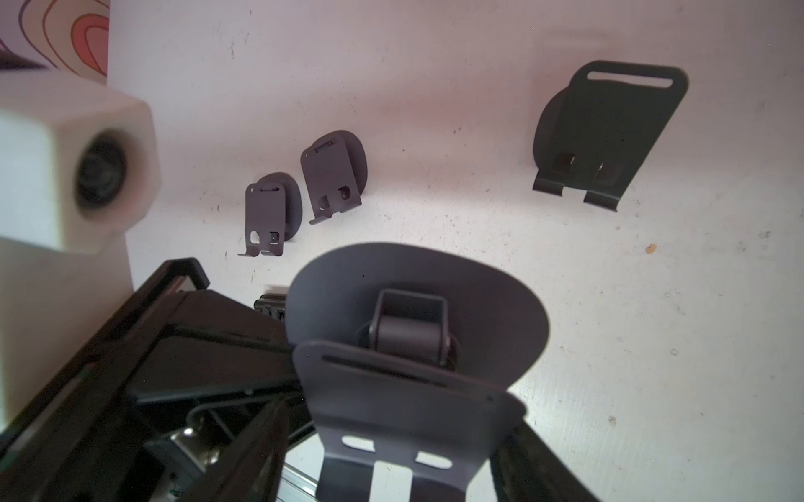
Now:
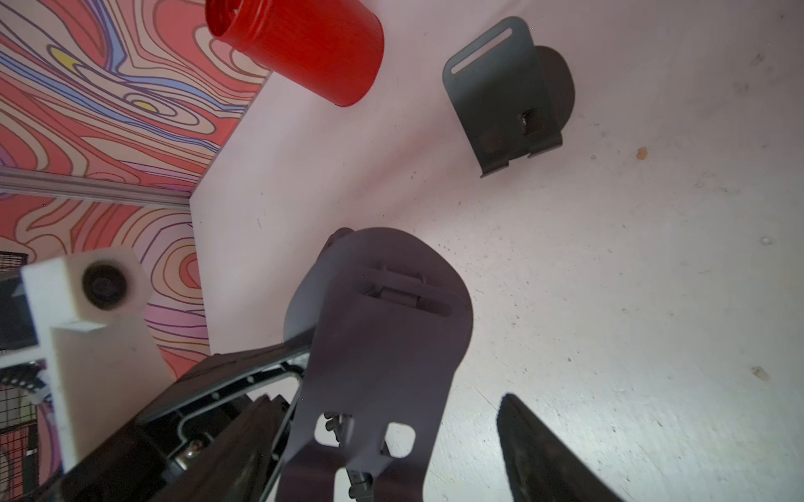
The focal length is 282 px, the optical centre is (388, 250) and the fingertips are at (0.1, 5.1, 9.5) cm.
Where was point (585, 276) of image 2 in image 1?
[551, 311]
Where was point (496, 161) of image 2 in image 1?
[549, 180]
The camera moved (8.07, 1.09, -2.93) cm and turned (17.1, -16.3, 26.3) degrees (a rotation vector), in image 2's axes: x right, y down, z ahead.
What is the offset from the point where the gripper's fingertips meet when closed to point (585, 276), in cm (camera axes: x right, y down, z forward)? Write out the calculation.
Match in image 1: (551, 311)
Lens distortion: small
With the camera's turn undone = (551, 311) rotated by (-17.1, 16.3, -26.3) degrees = (742, 300)
Parallax in x = 742 - 585 = 157 px
Pixels from centre = 742 - 388 = 354 px
Depth = (focal length * move right - pixels from centre * move ahead) / parallax = (282 * 8.07 - 354 * (-2.93)) / 157 = (2275.74 - (-1037.22)) / 157 = 3312.96 / 157 = 21.1 cm
Right of the camera ~ 14.8 cm
Down from the camera ~ 1.8 cm
Offset = (right, down, depth) - fingertips = (14.8, 1.8, 21.1) - (0.1, 5.1, 9.5) = (14.7, -3.3, 11.6) cm
Between the fingers? no
